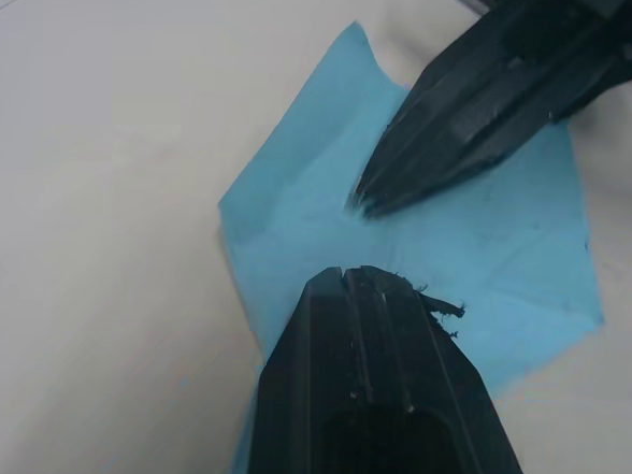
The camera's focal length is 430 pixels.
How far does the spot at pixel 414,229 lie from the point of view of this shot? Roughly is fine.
Maybe 0.10 m.
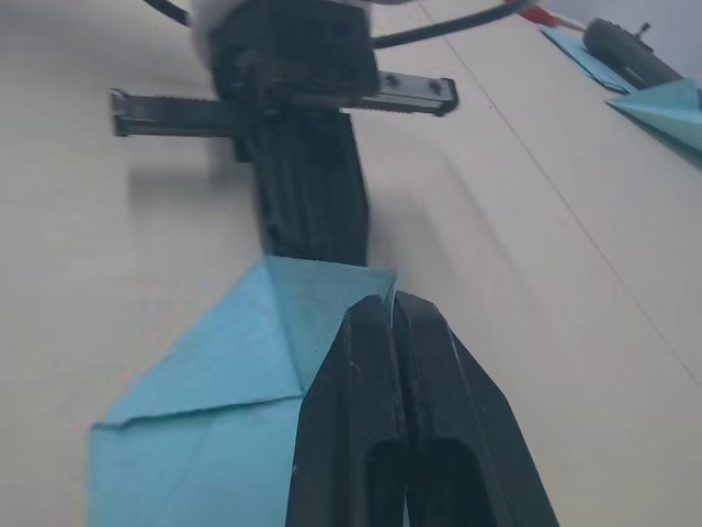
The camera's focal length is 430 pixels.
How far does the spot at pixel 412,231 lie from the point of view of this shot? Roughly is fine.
Maybe 0.20 m.
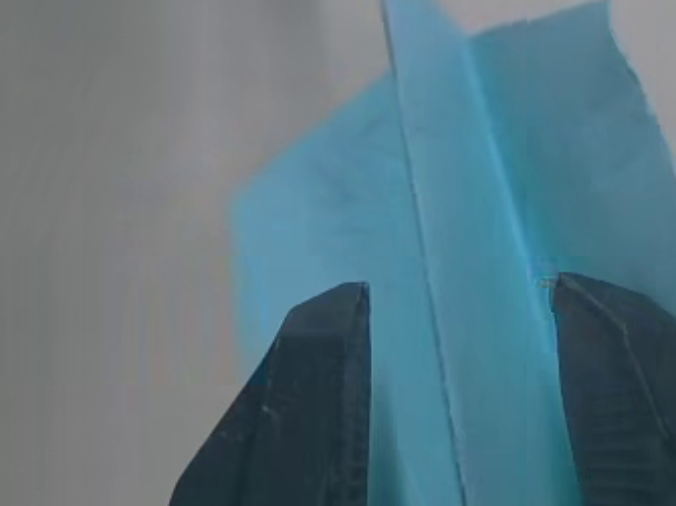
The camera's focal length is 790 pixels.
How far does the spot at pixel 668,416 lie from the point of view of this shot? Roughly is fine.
Maybe 0.07 m.
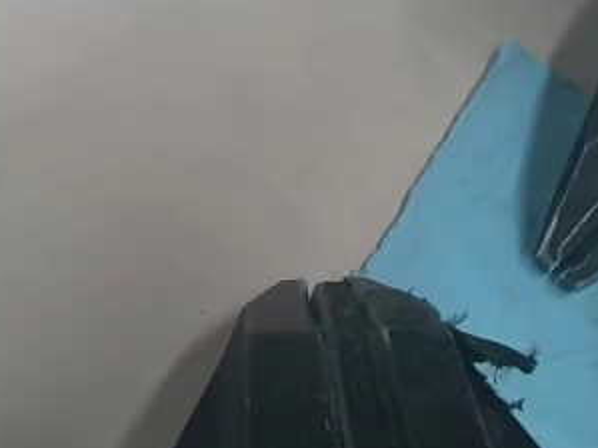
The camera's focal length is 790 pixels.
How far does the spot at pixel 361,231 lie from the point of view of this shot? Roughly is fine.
Maybe 0.12 m.
